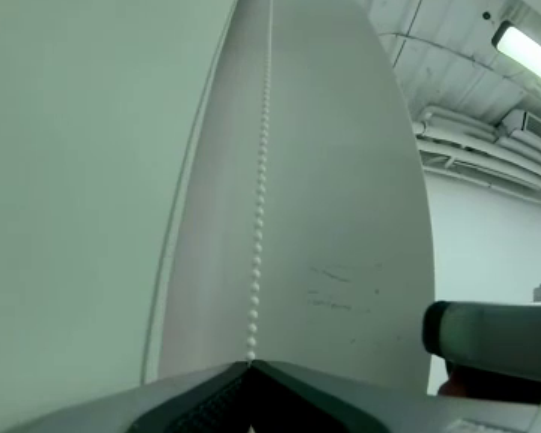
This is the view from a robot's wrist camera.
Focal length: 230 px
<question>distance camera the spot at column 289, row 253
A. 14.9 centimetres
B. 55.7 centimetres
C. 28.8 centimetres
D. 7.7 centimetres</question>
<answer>A</answer>
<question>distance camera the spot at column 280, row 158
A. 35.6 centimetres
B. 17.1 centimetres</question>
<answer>B</answer>
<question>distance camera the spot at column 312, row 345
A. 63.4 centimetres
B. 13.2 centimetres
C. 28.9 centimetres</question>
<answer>B</answer>
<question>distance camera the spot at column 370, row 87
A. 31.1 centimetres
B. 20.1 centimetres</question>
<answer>B</answer>
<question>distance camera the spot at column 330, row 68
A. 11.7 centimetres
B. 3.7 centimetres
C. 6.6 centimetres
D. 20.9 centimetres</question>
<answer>D</answer>
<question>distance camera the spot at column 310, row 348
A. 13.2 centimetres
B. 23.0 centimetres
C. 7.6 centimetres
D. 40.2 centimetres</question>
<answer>A</answer>
